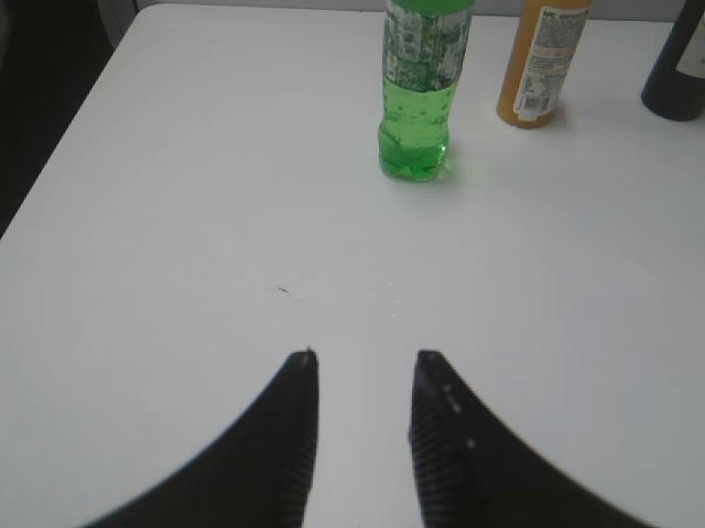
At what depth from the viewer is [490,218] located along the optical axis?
44.3 cm

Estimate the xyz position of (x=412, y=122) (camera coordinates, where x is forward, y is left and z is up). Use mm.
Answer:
(421, -44, 97)

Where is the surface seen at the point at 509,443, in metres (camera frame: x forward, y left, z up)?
(0.081, -0.023, -0.029)

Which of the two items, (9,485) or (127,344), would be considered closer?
(9,485)

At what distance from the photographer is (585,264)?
414mm

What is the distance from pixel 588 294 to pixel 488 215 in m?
0.099

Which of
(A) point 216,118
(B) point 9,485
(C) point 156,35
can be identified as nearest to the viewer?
(B) point 9,485

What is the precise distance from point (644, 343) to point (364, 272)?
0.655 feet

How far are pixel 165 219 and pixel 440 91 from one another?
0.784 feet

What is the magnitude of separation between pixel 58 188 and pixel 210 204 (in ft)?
0.435

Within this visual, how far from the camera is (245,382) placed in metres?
0.354

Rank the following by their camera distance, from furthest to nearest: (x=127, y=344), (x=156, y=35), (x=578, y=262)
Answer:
(x=156, y=35), (x=578, y=262), (x=127, y=344)

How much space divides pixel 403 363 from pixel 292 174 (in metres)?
0.203

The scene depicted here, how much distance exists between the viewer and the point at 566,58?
46.0 cm

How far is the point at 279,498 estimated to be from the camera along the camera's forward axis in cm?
7.4

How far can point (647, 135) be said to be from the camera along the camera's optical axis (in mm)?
508

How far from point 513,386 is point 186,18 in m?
0.549

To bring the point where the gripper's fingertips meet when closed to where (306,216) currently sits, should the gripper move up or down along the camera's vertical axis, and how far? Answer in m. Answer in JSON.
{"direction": "up", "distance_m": 0.058}

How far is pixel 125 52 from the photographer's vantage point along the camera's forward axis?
0.595 m

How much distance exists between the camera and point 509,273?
0.409 metres

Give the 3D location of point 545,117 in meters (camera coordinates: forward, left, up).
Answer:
(0.507, -0.177, 0.121)

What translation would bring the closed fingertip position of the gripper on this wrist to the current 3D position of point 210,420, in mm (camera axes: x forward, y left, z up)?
(218, 92, -76)

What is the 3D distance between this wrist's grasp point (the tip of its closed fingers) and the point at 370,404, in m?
0.235

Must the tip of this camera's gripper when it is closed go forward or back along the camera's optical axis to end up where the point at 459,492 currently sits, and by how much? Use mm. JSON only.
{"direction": "back", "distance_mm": 46}

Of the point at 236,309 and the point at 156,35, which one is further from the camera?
the point at 156,35

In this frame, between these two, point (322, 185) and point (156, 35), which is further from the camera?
point (156, 35)

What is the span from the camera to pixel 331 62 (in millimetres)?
584
